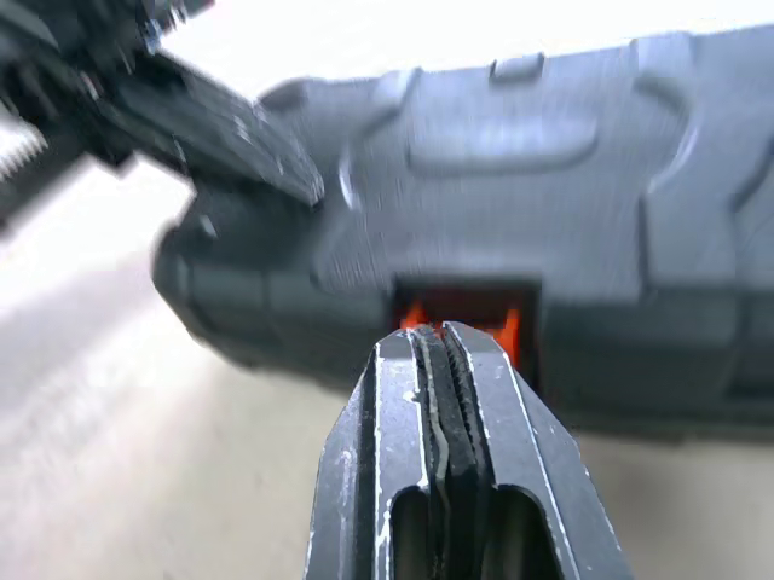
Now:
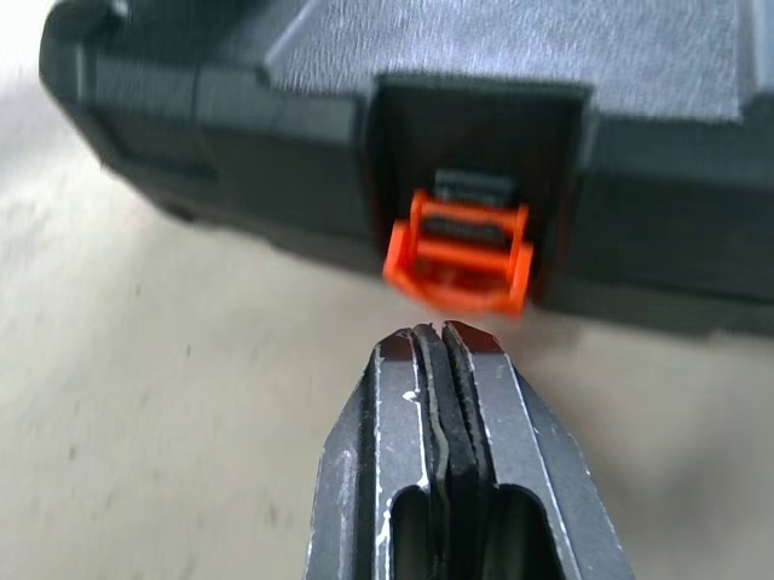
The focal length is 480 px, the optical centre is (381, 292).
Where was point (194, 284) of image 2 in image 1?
[260, 423]
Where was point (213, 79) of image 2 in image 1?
[280, 282]
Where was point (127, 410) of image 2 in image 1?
[210, 536]
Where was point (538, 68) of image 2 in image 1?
[504, 268]
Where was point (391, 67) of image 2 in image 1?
[403, 270]
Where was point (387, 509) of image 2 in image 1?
on the gripper
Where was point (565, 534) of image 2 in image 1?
on the gripper
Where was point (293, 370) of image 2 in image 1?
hidden
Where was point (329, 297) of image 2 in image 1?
hidden
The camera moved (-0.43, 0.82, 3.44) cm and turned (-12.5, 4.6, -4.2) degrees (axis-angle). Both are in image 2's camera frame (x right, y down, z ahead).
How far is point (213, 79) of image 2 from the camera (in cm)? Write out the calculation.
Match in image 1: (280, 282)
Lens distortion: small
With the camera's turn undone = (280, 282) rotated by (12.5, -4.6, 4.2) degrees = (240, 164)
Shift in y = 164 − 79 = 85 px
Pixels from centre = 164 − 292 = -128 px
Depth = (focal length × move down − pixels from centre × move ahead) / shift = (480 × 0.82 − (-128) × 3.44) / 85 = (393.6 − (-440.32)) / 85 = 833.92 / 85 = 9.8 cm
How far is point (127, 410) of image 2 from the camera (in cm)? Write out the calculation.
Match in image 1: (210, 536)
Lens distortion: small
With the camera's turn undone = (210, 536) rotated by (12.5, -4.6, 4.2) degrees = (168, 408)
Shift in x = 168 − 127 = 41 px
Pixels from centre = 168 − 381 = -213 px
Depth = (focal length × move right − pixels from centre × move ahead) / shift = (480 × (-0.43) − (-213) × 3.44) / 41 = (-206.4 − (-732.72)) / 41 = 526.32 / 41 = 12.8 cm
